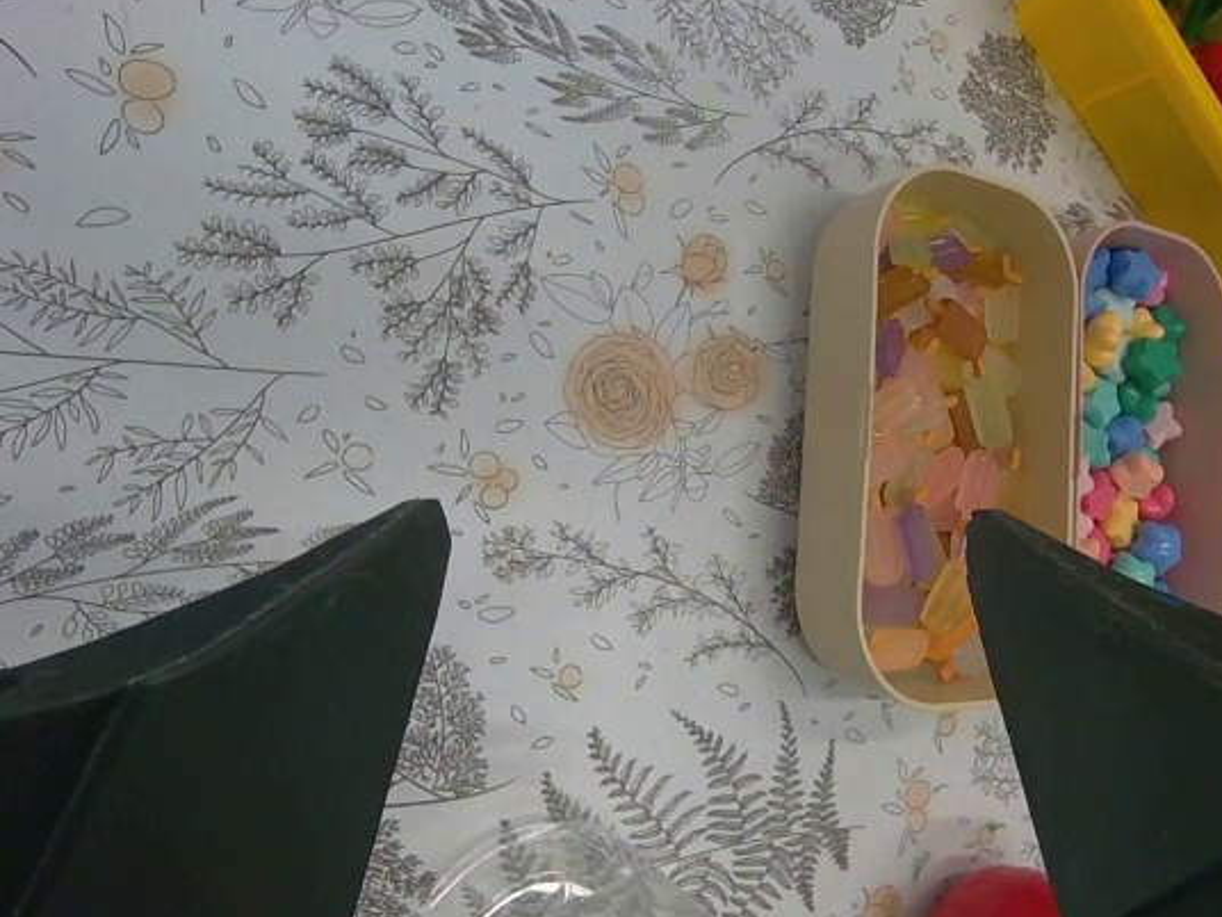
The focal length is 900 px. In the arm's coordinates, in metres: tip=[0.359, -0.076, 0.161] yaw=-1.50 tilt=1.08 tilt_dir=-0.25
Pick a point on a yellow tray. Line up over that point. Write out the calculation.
Yellow tray: pixel (1097, 23)
Where the gripper would land: (469, 523)
Offset right in the image ≈ 0.236 m
Offset up in the image ≈ 0.207 m
Image right, in the arm's axes = (cos(yaw), sin(yaw)) = (cos(-1.50), sin(-1.50)) = (0.071, -0.997)
Image up, in the arm's axes = (-sin(yaw), cos(yaw)) = (0.997, 0.071)
Move = offset right × image right + offset up × image up = 0.236 × (0.071, -0.997) + 0.207 × (0.997, 0.071) = (0.223, -0.221) m
Target = tip + move = (0.359, -0.076) + (0.223, -0.221) = (0.582, -0.297) m
Length of the move = √(0.223² + (-0.221)²) = 0.314 m
Lined up before the move (within 0.02 m)? 0.314 ≥ 0.02, so no
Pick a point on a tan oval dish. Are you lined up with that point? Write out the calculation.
Tan oval dish: pixel (1006, 215)
Where the gripper would land: (469, 523)
Offset right in the image ≈ 0.190 m
Offset up in the image ≈ 0.119 m
Image right, in the arm's axes = (cos(yaw), sin(yaw)) = (cos(-1.50), sin(-1.50)) = (0.071, -0.997)
Image up, in the arm's axes = (-sin(yaw), cos(yaw)) = (0.997, 0.071)
Move = offset right × image right + offset up × image up = 0.190 × (0.071, -0.997) + 0.119 × (0.997, 0.071) = (0.132, -0.181) m
Target = tip + move = (0.359, -0.076) + (0.132, -0.181) = (0.491, -0.257) m
Length of the move = √(0.132² + (-0.181)²) = 0.224 m
Lined up (within 0.02 m)? 0.224 ≥ 0.02, so no
